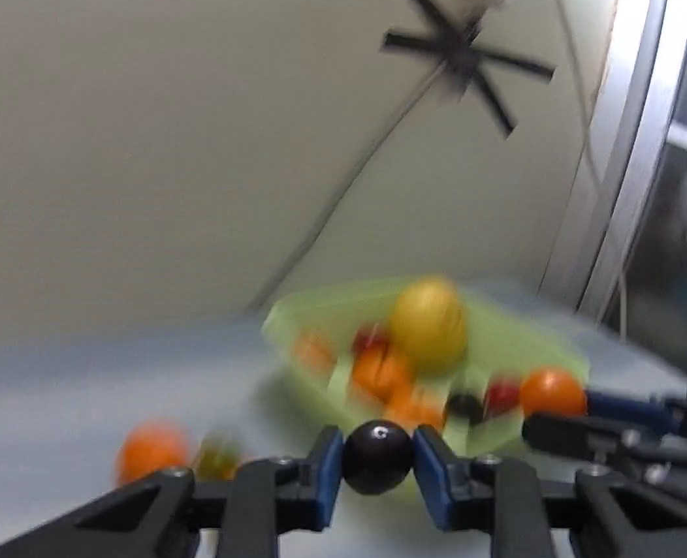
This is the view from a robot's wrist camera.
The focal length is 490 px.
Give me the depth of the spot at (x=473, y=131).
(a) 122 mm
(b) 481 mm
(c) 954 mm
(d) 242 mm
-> (b) 481 mm
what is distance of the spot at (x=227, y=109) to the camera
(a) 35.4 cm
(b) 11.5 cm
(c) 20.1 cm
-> (a) 35.4 cm
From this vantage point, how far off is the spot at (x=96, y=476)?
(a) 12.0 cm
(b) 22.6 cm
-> (b) 22.6 cm
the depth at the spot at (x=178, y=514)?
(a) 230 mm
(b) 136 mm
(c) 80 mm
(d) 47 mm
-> (c) 80 mm
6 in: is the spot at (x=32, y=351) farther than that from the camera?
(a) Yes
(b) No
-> (a) Yes
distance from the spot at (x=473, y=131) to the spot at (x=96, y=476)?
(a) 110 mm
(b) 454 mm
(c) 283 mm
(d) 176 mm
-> (b) 454 mm
